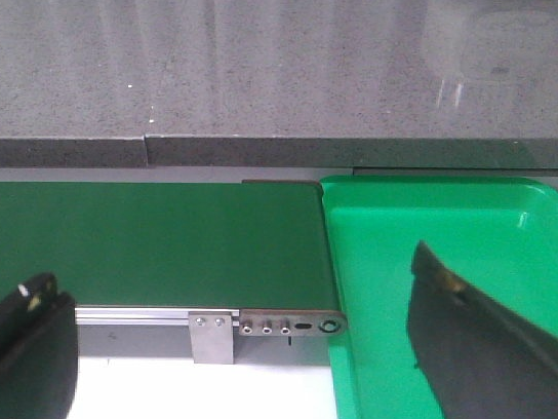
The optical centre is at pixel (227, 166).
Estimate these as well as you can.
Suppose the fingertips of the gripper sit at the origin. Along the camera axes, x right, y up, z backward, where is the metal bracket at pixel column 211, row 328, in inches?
(-0.6, -3.7, -10.9)
